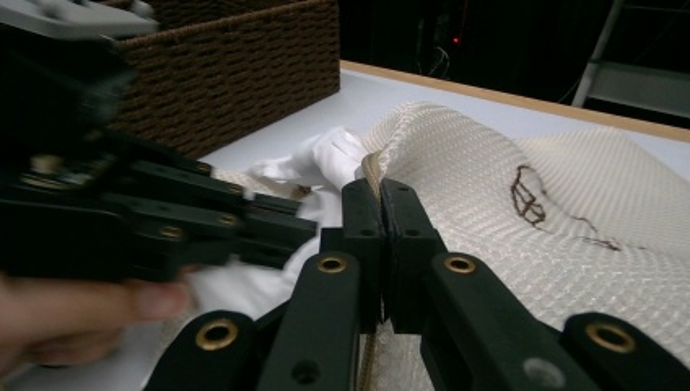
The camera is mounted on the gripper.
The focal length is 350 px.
the surface at (554, 254) minus the surface at (474, 274) depth:
135 millimetres
the surface at (570, 279) distance from the surface at (132, 308):
211 millimetres
the surface at (132, 308) depth estimate:
131 millimetres
the surface at (570, 279) camera distance:
191 millimetres
the surface at (233, 165) camera distance:
349 millimetres
closest between the surface at (181, 181) and the surface at (609, 209):
The surface at (181, 181)
true distance the surface at (474, 274) to the surface at (233, 165):
314 millimetres
dist the surface at (554, 254) to the surface at (181, 181):
203 millimetres
